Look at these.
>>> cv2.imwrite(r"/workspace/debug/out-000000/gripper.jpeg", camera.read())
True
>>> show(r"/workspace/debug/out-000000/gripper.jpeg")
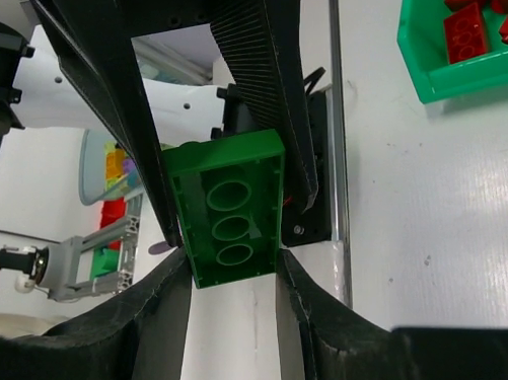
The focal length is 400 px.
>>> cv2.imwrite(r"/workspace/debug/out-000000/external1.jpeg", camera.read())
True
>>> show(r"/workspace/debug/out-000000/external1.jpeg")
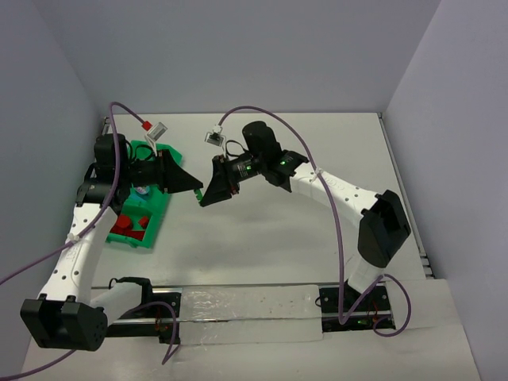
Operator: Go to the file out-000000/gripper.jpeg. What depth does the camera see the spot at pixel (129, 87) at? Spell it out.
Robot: Nine centimetres.
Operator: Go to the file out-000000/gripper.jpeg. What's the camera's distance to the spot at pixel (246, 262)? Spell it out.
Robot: Fifteen centimetres.
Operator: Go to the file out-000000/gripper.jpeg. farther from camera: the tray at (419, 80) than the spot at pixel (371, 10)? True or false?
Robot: False.
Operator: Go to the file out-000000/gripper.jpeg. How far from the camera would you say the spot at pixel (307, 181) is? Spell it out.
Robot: Eleven centimetres.
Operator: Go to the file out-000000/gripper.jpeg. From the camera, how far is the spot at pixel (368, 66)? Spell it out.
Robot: Forty-nine centimetres.
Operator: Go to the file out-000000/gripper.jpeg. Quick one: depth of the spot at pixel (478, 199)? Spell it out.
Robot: Thirty-five centimetres.
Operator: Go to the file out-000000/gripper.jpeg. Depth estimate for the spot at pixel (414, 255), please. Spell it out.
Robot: Thirty-eight centimetres.
